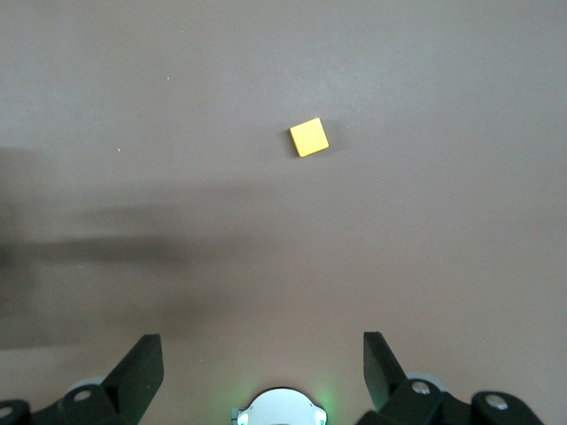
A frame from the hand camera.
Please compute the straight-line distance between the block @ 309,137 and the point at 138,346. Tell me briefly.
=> Around 45.7cm, point to point.
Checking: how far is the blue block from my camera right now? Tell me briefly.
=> I can't spot any blue block.
